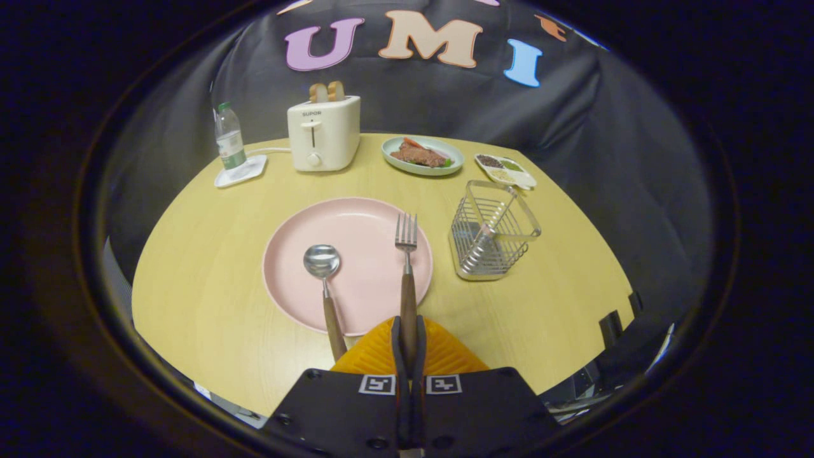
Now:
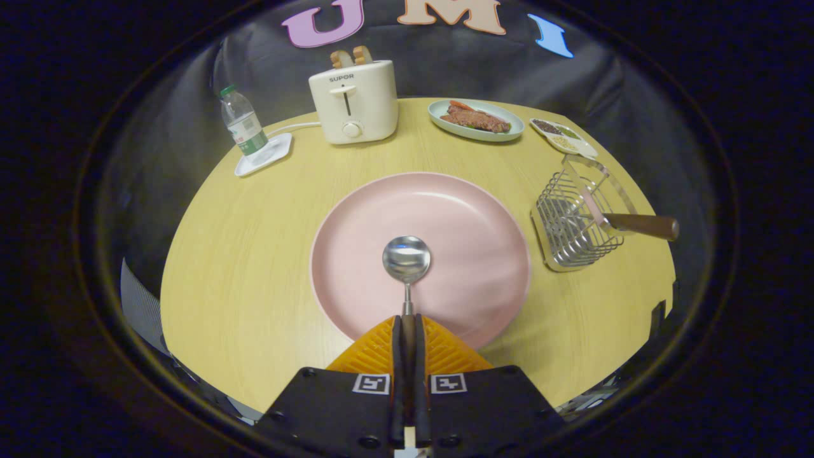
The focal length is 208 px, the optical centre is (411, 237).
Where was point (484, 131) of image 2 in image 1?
[422, 166]
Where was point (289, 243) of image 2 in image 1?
[250, 246]
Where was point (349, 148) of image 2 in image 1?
[310, 175]
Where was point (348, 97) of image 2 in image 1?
[315, 131]
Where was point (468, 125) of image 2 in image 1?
[410, 161]
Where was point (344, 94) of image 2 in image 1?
[312, 128]
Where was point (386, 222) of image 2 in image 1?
[324, 235]
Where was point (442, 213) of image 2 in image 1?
[370, 231]
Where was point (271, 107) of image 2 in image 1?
[256, 126]
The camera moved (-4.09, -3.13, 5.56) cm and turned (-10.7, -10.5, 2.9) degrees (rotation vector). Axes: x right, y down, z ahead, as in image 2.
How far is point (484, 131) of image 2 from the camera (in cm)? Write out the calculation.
Match in image 1: (422, 166)
Lens distortion: too large to triangulate
Depth ≈ 29.2 cm
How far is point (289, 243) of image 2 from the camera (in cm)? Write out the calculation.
Match in image 1: (250, 246)
Lens distortion: too large to triangulate
Depth ≈ 21.8 cm
